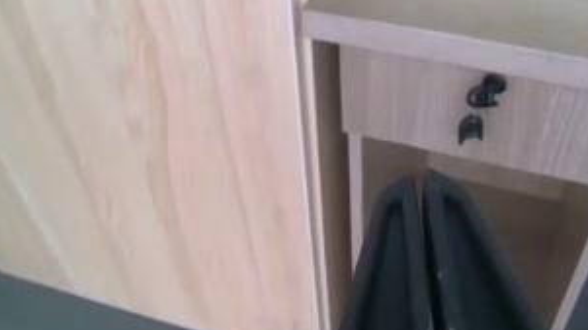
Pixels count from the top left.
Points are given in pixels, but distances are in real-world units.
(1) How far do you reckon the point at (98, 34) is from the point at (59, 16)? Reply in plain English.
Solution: Around 4.3cm.
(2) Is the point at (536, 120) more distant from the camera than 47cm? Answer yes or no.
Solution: Yes.
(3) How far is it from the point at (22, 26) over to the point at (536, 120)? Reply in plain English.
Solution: Estimated: 54.4cm.
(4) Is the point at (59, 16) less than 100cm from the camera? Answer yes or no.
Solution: Yes.
